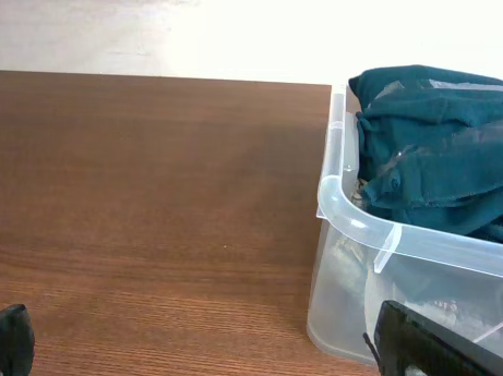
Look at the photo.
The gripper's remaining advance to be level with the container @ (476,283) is five centimetres.
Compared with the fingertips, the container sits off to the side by twelve centimetres to the right.
